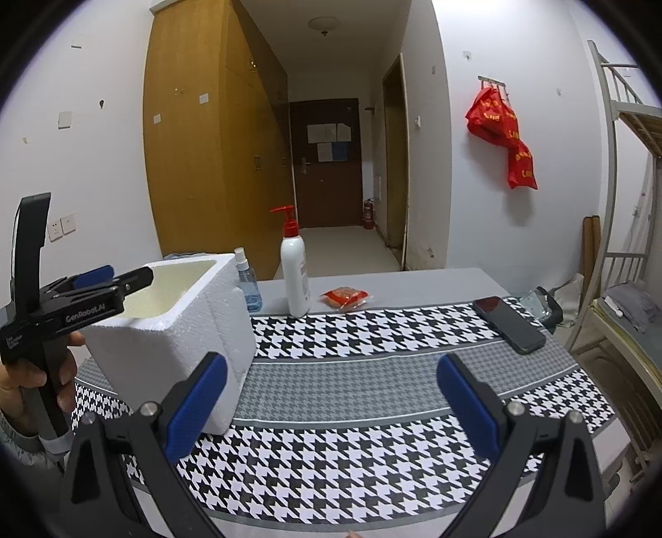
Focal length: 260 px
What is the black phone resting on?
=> The patterned cloth on the table
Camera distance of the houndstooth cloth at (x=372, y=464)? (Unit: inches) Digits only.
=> 8
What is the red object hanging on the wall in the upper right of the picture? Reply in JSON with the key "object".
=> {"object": "red plastic bag"}
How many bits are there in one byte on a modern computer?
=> Eight
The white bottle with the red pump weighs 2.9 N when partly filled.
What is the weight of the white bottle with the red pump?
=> 2.9 N
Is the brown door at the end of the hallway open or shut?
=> Shut
